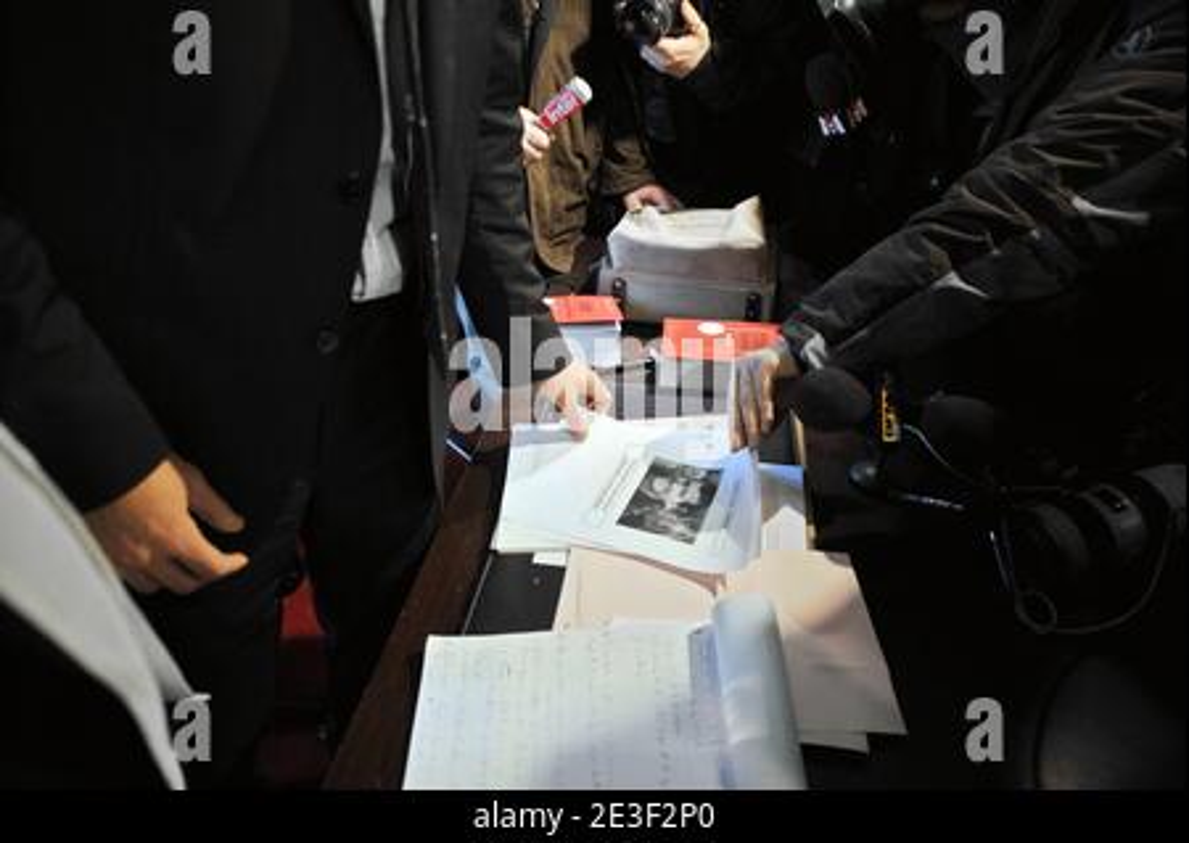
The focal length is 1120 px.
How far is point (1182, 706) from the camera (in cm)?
65.2
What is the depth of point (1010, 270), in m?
0.821
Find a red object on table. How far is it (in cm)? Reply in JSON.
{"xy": [714, 339], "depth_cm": 121.3}
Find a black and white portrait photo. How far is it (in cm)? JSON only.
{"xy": [672, 500], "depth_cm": 93.2}
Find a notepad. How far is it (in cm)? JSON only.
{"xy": [611, 706], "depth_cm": 73.6}
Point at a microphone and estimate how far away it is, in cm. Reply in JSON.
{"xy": [936, 455], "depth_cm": 91.4}
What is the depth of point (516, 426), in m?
1.036
